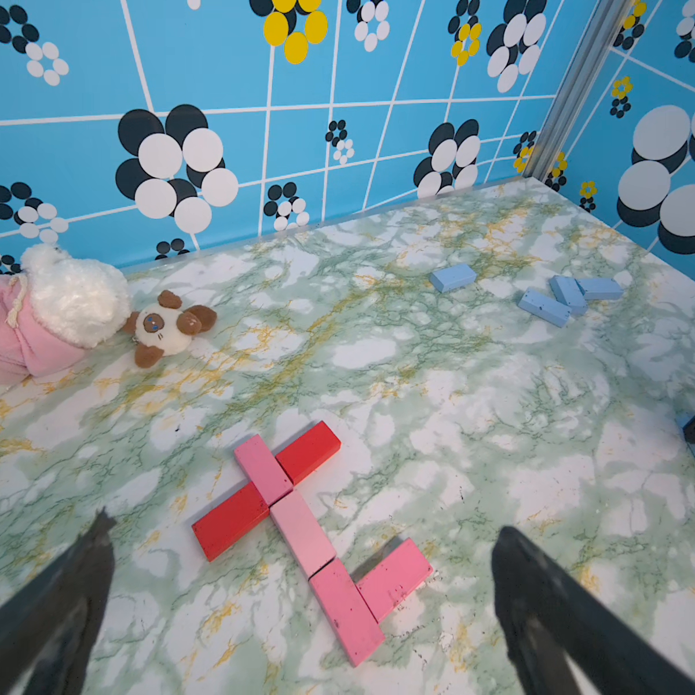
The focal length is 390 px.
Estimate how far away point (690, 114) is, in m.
0.620
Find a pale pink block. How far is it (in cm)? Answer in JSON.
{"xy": [302, 531], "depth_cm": 34.0}
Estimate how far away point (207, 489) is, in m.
0.371
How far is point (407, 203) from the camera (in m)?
0.711
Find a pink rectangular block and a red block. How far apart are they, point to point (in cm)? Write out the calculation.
Pink rectangular block: at (256, 459), depth ≈ 37.8 cm
Red block: at (225, 525), depth ≈ 33.8 cm
Gap across the image ≈ 4.7 cm
Depth gap = 37.8 − 33.8 = 4.0 cm
Total distance = √(gap across the image² + depth gap²) = √(4.7² + 4.0²) = 6.2 cm
